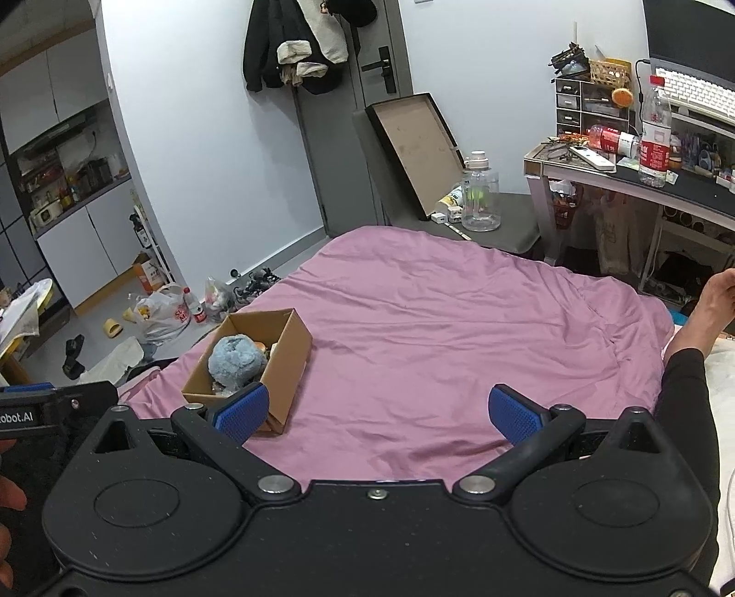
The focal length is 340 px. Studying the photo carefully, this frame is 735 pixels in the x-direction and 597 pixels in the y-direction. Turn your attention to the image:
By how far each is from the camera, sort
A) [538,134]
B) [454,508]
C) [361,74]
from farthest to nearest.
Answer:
[361,74] > [538,134] > [454,508]

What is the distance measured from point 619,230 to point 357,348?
819 millimetres

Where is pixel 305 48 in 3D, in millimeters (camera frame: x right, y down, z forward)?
(-300, -1057, 1111)

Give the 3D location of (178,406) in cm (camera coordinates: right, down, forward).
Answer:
(-39.2, 20.3, 56.9)

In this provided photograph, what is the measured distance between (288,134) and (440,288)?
1.464 metres

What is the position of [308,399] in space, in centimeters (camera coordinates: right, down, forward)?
(-11.4, 15.7, 53.9)

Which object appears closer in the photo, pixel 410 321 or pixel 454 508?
pixel 454 508

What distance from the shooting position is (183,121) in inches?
48.62

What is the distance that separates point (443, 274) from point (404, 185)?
438 mm

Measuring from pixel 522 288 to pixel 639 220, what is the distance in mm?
522

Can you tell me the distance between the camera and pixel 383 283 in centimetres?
76.4

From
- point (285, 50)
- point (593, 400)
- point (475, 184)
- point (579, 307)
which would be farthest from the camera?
point (285, 50)

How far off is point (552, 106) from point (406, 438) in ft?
3.548

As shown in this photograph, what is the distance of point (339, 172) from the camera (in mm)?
1760

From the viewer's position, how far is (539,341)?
1.770 feet

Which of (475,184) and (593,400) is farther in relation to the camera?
(475,184)

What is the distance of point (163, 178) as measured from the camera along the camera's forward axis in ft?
4.158

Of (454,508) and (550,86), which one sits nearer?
(454,508)

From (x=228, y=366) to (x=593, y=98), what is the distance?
1074mm

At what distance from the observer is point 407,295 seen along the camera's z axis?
2.352 feet

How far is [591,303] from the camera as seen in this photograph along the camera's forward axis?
584 mm

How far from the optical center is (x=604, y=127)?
0.644 m

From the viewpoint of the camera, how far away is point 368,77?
50.24 inches
